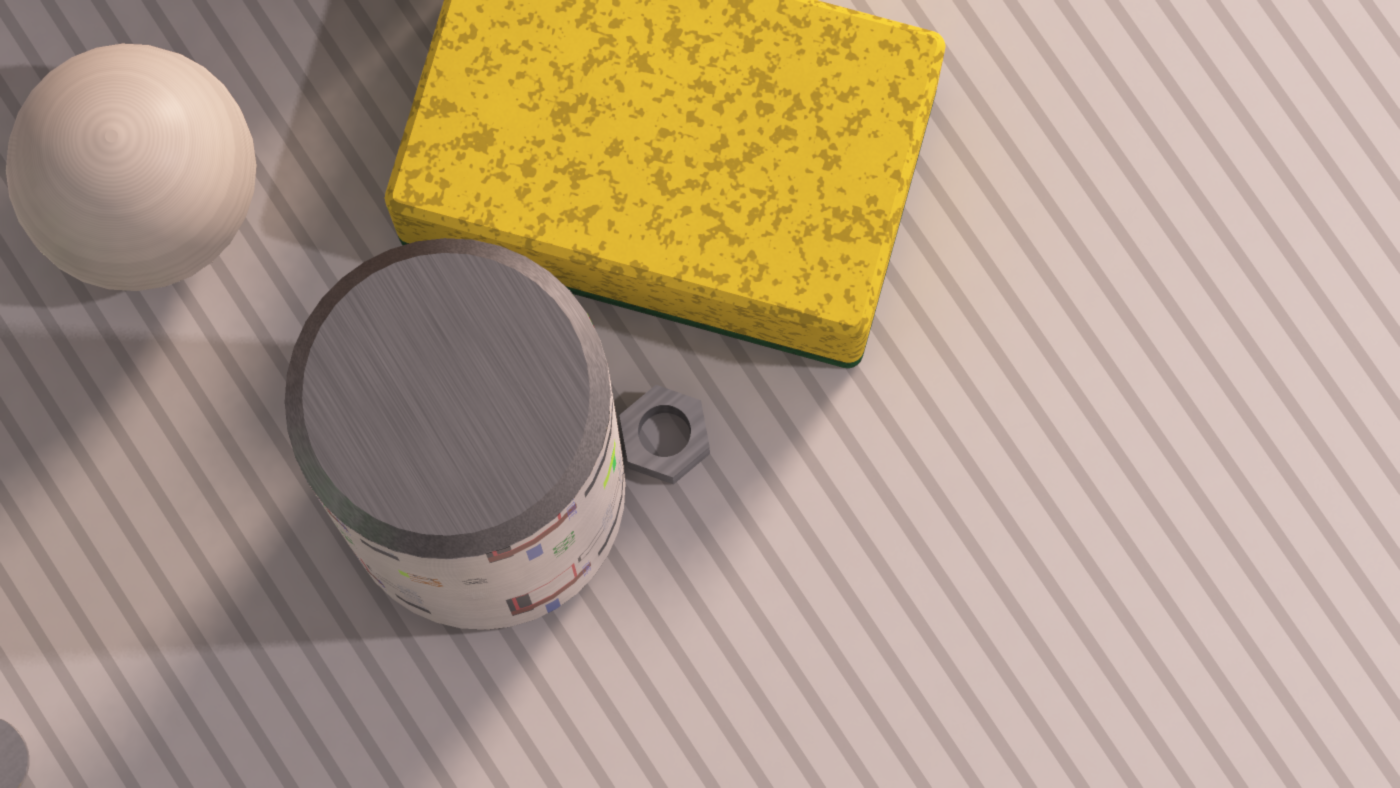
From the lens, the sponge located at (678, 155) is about 84 cm away.
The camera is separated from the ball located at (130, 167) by 83 cm.
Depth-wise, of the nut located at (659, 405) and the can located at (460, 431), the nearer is the can.
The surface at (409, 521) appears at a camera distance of 74 cm.
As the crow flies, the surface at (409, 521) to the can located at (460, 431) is 2 cm.
